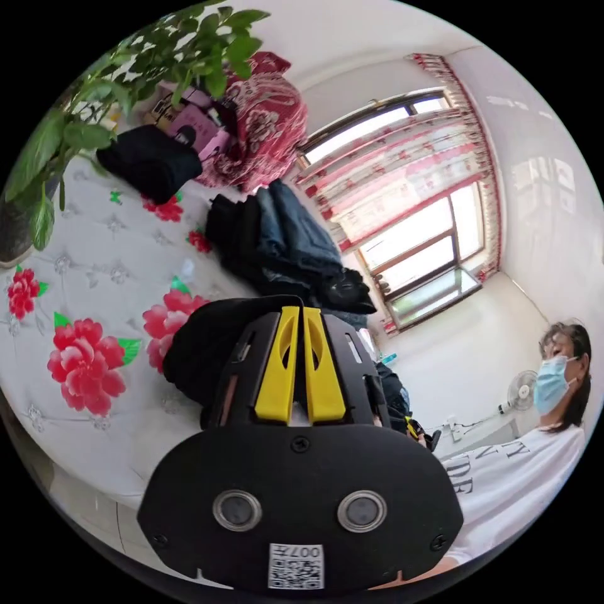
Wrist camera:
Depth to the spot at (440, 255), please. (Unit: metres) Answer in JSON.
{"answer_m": 2.46}
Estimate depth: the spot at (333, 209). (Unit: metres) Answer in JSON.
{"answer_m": 1.82}
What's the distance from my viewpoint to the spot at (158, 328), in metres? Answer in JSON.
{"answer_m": 0.28}
